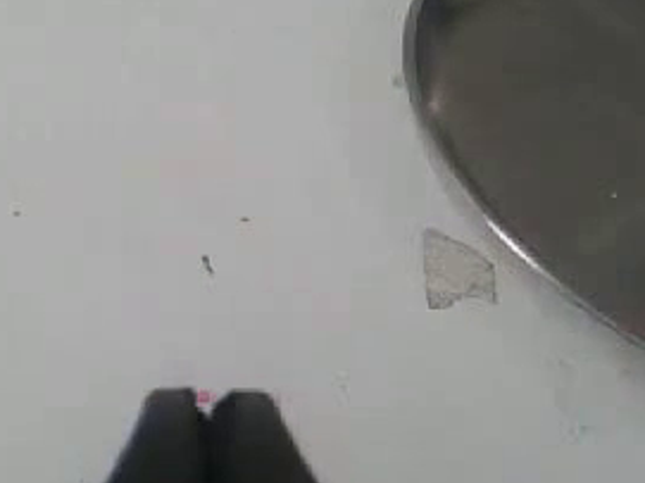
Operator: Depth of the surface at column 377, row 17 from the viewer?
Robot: The camera is 430 mm from the surface at column 377, row 17.
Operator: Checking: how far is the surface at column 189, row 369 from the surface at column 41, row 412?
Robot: They're about 38 mm apart.
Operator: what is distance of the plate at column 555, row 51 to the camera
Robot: About 431 mm.
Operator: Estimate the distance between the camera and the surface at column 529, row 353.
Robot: 319 mm or so.
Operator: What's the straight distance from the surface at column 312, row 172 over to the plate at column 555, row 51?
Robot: My estimate is 124 mm.
